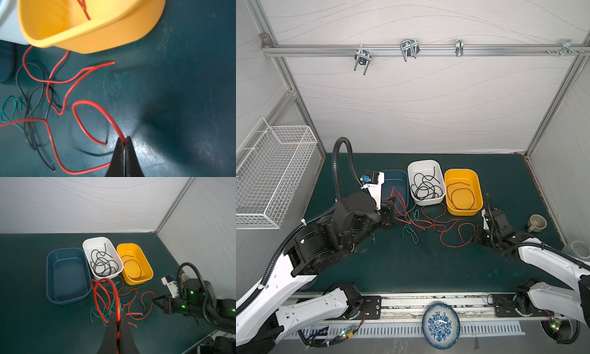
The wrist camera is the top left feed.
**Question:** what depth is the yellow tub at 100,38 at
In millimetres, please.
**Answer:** 97 mm

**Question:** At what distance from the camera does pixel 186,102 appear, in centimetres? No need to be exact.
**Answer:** 10 cm

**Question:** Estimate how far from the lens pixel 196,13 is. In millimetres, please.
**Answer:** 94 mm

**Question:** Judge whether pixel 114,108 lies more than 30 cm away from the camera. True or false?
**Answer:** false

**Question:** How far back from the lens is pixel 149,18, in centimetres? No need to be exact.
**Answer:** 9 cm

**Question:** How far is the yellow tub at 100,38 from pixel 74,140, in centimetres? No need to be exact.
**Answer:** 15 cm

